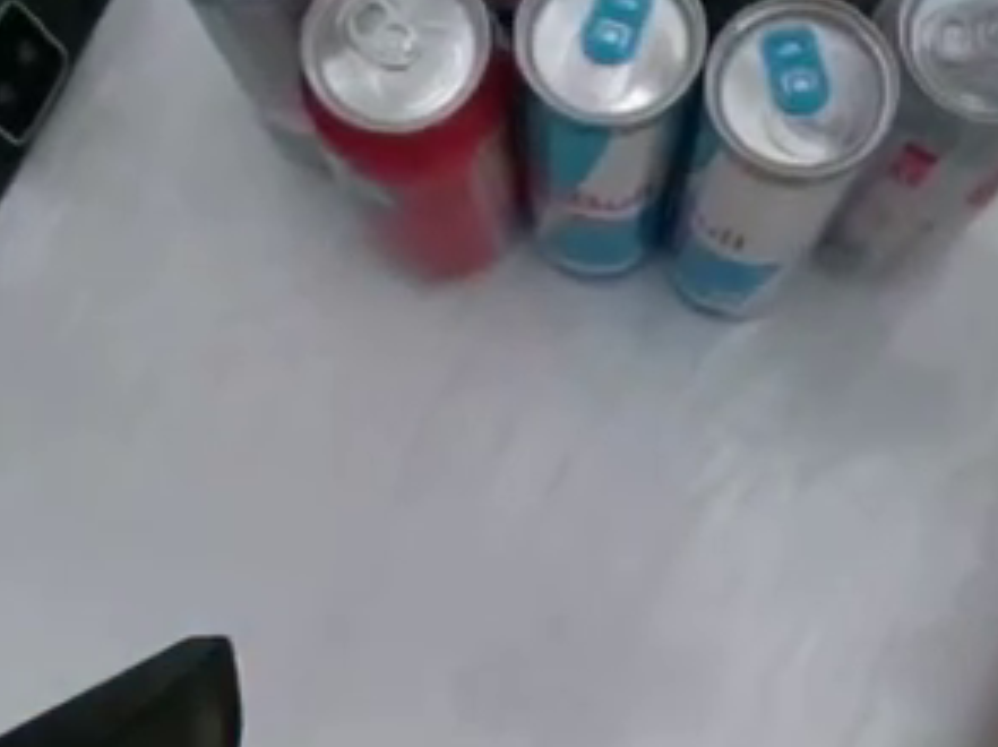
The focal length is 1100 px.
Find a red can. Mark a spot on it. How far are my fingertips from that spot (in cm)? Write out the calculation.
Where the fingertips would meet: at (628, 704), depth ≈ 10.9 cm
Red can: at (409, 83), depth ≈ 31.0 cm
Ahead = object depth − fingertip depth = 31.0 − 10.9 = 20.1 cm
Right of the fingertips ≈ -4.2 cm
Down from the fingertips ≈ -14.2 cm
Straight-line distance = √(ahead² + right² + down²) = √(20.1² + (-4.2)² + (-14.2)²) = 25.0 cm
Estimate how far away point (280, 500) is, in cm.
42.6
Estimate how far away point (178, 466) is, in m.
0.43
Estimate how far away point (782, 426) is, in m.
0.42
